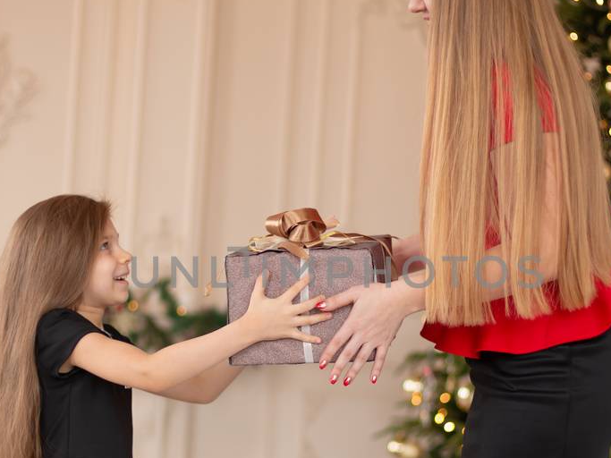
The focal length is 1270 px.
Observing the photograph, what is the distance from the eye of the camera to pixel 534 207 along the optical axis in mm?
1881

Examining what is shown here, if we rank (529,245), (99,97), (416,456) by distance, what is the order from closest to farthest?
(529,245) < (416,456) < (99,97)

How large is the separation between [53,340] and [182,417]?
9.41 feet

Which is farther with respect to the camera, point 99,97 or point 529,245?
point 99,97

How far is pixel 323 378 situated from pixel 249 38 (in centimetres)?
142

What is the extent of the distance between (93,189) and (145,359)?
3123 millimetres

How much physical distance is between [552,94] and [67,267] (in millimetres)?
882

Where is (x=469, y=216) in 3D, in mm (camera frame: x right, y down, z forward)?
(244, -19, 1885)

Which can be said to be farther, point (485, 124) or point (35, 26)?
point (35, 26)

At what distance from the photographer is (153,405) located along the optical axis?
16.2 feet

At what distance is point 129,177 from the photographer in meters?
5.03

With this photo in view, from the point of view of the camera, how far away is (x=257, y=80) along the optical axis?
17.1 ft

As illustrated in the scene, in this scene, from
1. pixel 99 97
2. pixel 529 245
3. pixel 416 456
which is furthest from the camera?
pixel 99 97

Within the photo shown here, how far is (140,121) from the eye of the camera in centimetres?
505

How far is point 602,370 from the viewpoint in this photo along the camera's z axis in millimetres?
1941

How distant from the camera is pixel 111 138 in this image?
16.9ft

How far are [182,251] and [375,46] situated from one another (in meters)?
1.16

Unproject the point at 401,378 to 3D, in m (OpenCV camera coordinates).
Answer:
(0.38, 0.60, 5.07)

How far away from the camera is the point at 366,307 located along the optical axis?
1.94m

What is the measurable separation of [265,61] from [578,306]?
11.3 ft

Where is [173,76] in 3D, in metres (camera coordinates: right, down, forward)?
(-0.53, -0.61, 5.08)

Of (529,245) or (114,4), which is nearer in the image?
(529,245)

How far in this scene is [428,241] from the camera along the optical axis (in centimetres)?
191
